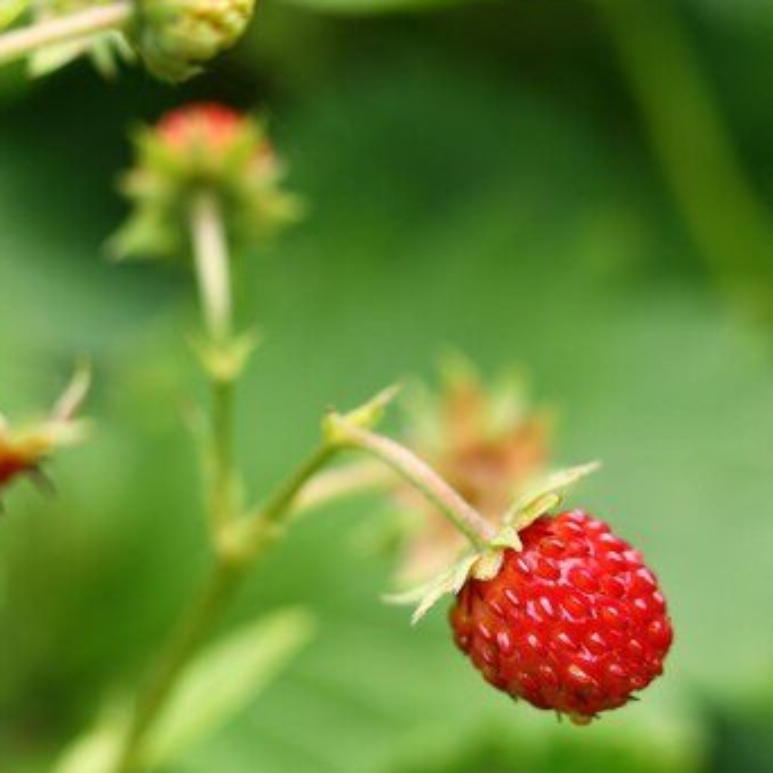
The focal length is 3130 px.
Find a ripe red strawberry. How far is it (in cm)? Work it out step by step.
Position in the image: (566, 618)
Opposite edges: (450, 611), (670, 627)
Size in the image = sqrt((670 - 450)**2 + (627 - 611)**2) = 221 px
Actual size ~ 1.1 cm
Depth = focal length * actual size / size in the image = 3130 * 1.1 / 221 = 15.6 cm
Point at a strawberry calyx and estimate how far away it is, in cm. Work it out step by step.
Position in the image: (493, 543)
Opposite edges: (412, 615), (597, 462)
Size in the image = sqrt((597 - 412)**2 + (615 - 462)**2) = 240 px
Actual size ~ 1.3 cm
Depth = focal length * actual size / size in the image = 3130 * 1.3 / 240 = 17.0 cm
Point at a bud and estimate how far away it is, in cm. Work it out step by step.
Position in the image: (471, 459)
Opposite edges: (412, 582), (509, 383)
Size in the image = sqrt((509 - 412)**2 + (582 - 383)**2) = 221 px
Actual size ~ 1.5 cm
Depth = focal length * actual size / size in the image = 3130 * 1.5 / 221 = 21.2 cm
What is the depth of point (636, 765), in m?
0.23
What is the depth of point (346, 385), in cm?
28.0
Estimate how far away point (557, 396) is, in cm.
27.7
